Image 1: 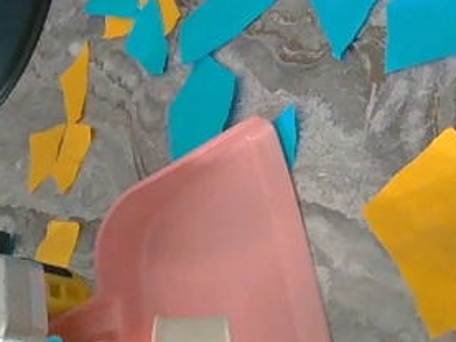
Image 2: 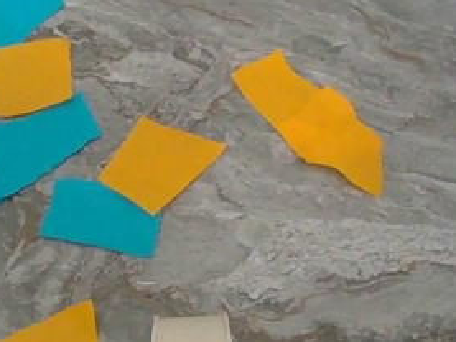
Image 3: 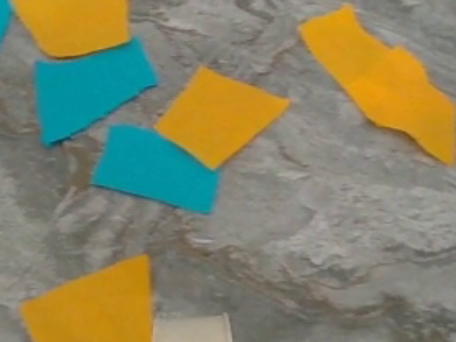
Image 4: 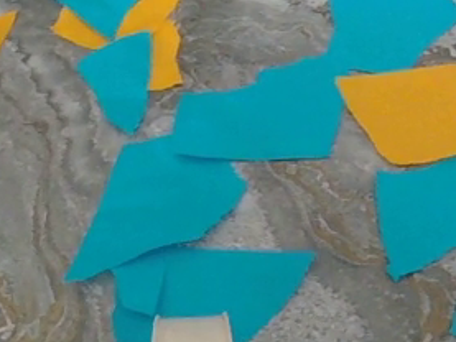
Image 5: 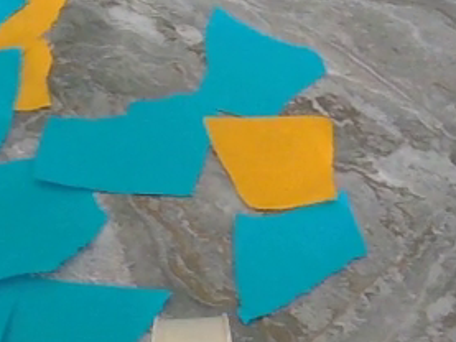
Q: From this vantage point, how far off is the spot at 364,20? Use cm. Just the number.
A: 39.0
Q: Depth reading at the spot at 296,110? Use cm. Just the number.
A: 34.2
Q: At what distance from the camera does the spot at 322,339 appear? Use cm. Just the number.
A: 27.1
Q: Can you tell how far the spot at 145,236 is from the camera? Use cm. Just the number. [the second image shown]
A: 31.7
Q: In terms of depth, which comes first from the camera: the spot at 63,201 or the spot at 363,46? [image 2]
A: spot at 63,201
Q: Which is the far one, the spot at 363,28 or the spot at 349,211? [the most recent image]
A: spot at 363,28
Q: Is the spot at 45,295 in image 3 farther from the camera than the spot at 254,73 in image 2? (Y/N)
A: N.
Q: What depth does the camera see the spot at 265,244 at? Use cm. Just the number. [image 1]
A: 32.1
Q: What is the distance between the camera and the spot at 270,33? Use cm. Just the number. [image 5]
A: 37.2
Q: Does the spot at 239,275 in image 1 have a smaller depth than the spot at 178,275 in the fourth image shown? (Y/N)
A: N.
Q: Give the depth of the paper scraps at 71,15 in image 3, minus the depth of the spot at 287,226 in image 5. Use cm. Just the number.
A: 4.8
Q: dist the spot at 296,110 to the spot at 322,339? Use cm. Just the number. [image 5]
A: 12.4
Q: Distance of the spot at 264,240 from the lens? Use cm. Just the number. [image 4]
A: 28.3
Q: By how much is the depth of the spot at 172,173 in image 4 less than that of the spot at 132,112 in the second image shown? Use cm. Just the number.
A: 6.1
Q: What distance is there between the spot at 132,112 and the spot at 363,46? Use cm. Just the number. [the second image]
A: 16.2
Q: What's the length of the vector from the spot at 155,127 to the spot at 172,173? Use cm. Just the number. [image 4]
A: 3.0
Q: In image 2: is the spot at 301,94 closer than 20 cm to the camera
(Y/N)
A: N.
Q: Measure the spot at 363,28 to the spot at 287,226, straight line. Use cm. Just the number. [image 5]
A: 14.8
